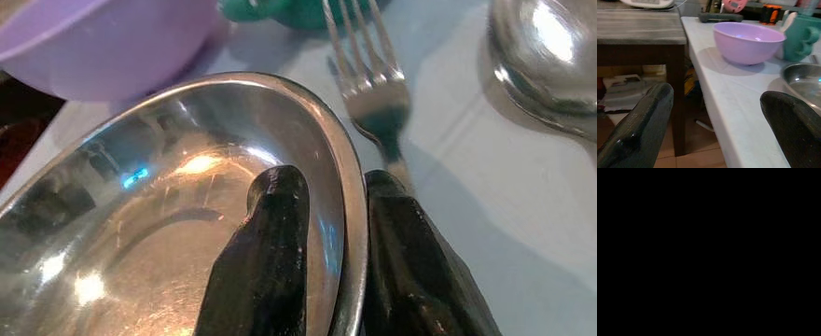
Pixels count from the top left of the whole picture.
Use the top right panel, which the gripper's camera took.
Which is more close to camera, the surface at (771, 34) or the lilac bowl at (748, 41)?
Should be the lilac bowl at (748, 41).

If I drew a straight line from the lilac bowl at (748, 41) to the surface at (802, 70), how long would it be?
roughly 11.0cm

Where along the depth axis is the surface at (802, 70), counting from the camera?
24.6cm from the camera.

